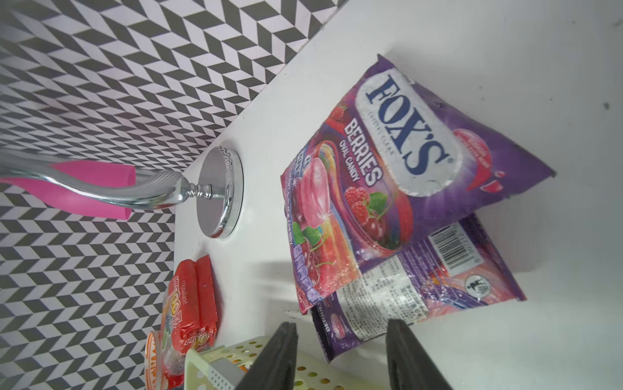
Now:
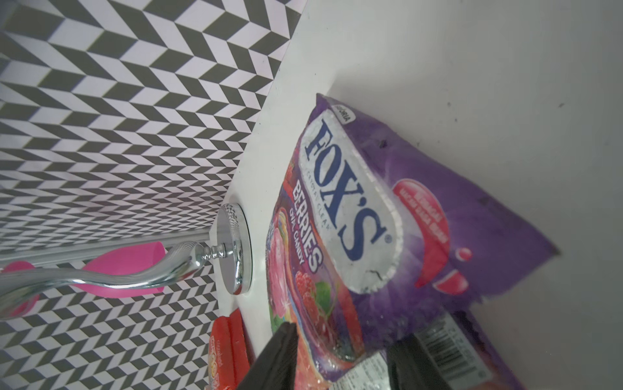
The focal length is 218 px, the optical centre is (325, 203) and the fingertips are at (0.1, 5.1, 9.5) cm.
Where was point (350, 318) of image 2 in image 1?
[405, 215]
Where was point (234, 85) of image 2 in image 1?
[270, 29]
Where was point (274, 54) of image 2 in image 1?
[318, 14]
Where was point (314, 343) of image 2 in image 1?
[358, 239]
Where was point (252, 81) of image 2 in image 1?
[287, 31]
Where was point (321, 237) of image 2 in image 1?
[383, 160]
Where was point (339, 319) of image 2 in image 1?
[392, 217]
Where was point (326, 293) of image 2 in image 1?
[382, 200]
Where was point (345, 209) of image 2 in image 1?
[412, 140]
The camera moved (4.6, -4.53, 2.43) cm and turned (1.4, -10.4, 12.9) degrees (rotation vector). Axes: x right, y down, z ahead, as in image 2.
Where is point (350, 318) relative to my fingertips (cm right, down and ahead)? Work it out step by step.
Same point in image 1: (405, 215)
Lens distortion: small
Corrected for the turn = (405, 215) rotated by (-1.4, 10.4, -12.9) degrees = (455, 197)
Shift in y = 197 − 318 = -121 px
Pixels from centre = 197 − 203 = -6 px
Depth = (focal length × move down − pixels from centre × move ahead) ÷ shift = (218 × (-4.53) − (-6) × 2.43) ÷ (-121) = (-987.54 − (-14.58)) ÷ (-121) = -972.96 ÷ (-121) = 8.0 cm
Right of the camera ≈ 0.9 cm
Down from the camera ≈ 3.9 cm
Offset = (right, down, depth) − fingertips = (0.9, 3.9, 8.0) − (0.1, 5.1, 9.5) = (0.8, -1.2, -1.5) cm
Would the fingertips close on that exact spot? maybe
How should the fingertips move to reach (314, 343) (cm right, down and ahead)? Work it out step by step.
Same point in image 1: (358, 239)
Lens distortion: small
Corrected for the turn = (358, 239) rotated by (-1.4, 10.4, -12.9) degrees = (408, 233)
Shift in y = 233 − 343 = -110 px
Pixels from centre = 233 − 203 = 30 px
Depth = (focal length × move down − pixels from centre × move ahead) ÷ shift = (218 × (-4.53) − 30 × 2.43) ÷ (-110) = (-987.54 − 72.9) ÷ (-110) = -1060.44 ÷ (-110) = 9.6 cm
Right of the camera ≈ -0.5 cm
Down from the camera ≈ 5.8 cm
Offset = (right, down, depth) − fingertips = (-0.5, 5.8, 9.6) − (0.1, 5.1, 9.5) = (-0.6, 0.7, 0.1) cm
Would the fingertips close on that exact spot? yes
